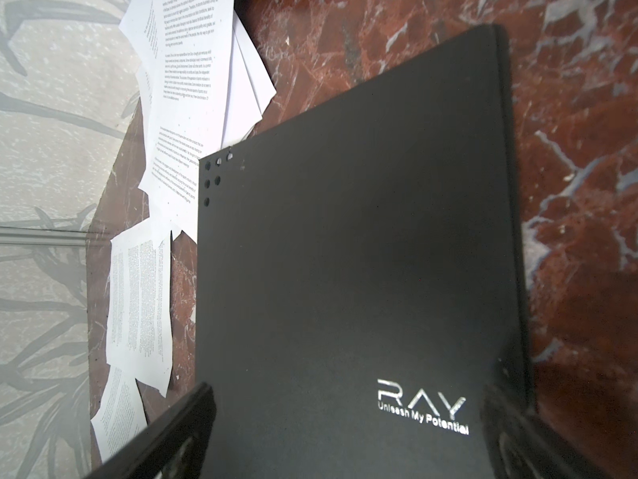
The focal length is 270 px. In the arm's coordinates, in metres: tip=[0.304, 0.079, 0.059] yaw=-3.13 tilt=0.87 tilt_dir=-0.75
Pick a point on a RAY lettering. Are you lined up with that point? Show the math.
RAY lettering: at (422, 404)
Where the gripper would land if it went straight down: (400, 362)
Gap right in the image ≈ 0.010 m
Gap up in the image ≈ -0.015 m
Image right, in the arm's axes = (cos(yaw), sin(yaw)) = (cos(-3.13), sin(-3.13)) = (-1.000, -0.012)
Image up, in the arm's axes = (-sin(yaw), cos(yaw)) = (0.012, -1.000)
Move = gap right × image right + gap up × image up = 0.010 × (-1.000, -0.012) + (-0.015) × (0.012, -1.000) = (-0.010, 0.015) m
Goal = tip + move = (0.304, 0.079) + (-0.010, 0.015) = (0.294, 0.094) m
Length of the move = √((-0.010)² + 0.015²) = 0.018 m
Lined up (within 0.02 m)? 0.018 < 0.02, so yes
